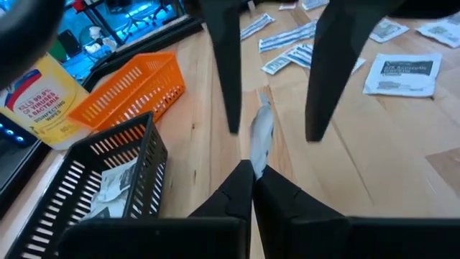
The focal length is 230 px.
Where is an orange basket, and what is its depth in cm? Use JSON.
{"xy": [144, 87], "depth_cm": 30.0}
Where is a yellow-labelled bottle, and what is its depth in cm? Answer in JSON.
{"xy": [39, 99], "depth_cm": 33.5}
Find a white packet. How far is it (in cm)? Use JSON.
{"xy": [403, 74], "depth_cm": 21.2}
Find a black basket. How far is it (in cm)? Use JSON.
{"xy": [130, 141], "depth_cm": 26.3}
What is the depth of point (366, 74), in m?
0.233
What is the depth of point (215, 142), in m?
0.256
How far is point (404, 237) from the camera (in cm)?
3.5
